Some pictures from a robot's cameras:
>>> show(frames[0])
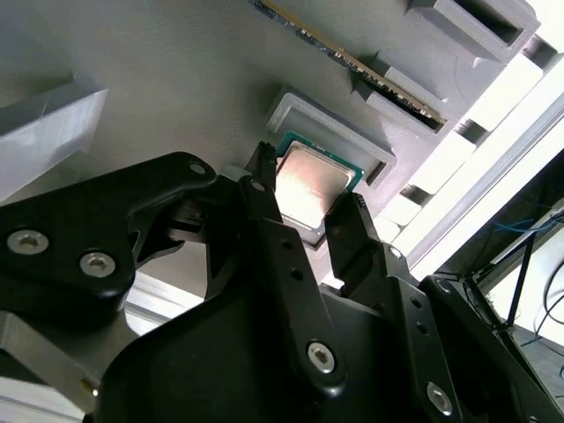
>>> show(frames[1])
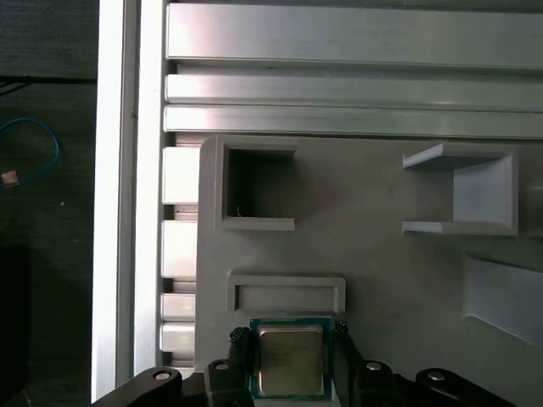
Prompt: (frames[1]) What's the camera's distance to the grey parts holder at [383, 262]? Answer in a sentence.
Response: In camera coordinates, the grey parts holder at [383, 262] has a depth of 17.8 centimeters.

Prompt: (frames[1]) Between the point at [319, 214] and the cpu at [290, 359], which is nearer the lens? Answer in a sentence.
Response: Comparing the cpu at [290, 359] and the point at [319, 214], the smaller distance from the camera belongs to the cpu at [290, 359].

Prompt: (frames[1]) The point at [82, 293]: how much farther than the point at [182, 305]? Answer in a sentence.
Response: Seen from the camera, the point at [82, 293] lies further off than the point at [182, 305] by about 84.7 centimeters.

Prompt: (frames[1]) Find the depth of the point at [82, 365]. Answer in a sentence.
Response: Seen from the camera, the point at [82, 365] lies at a depth of 102.7 centimeters.

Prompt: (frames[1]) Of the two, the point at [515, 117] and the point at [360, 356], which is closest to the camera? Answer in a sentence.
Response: Weighing the point at [515, 117] against the point at [360, 356] for camera distance, the nearer is the point at [360, 356].

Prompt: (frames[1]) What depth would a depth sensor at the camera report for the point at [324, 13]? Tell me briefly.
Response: The depth of the point at [324, 13] is 18.5 centimeters.

